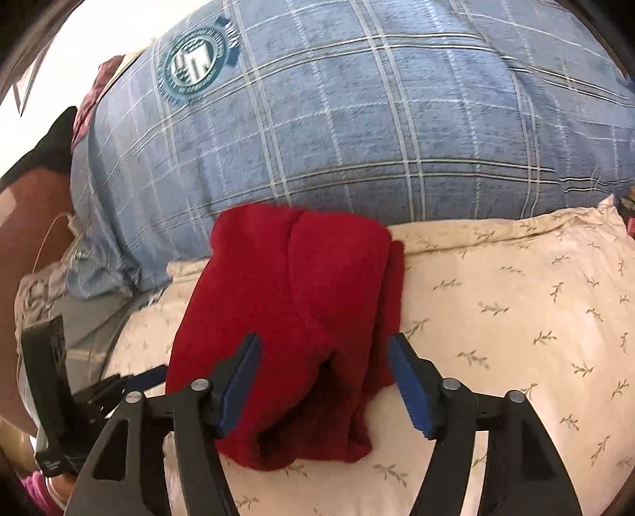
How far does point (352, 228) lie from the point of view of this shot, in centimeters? 21 cm.
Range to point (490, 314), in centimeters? 16 cm.
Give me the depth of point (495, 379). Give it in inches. 5 in.
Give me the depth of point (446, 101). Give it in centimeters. 19 cm.
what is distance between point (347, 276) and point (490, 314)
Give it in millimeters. 125 mm.
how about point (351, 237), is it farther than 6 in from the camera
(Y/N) Y.
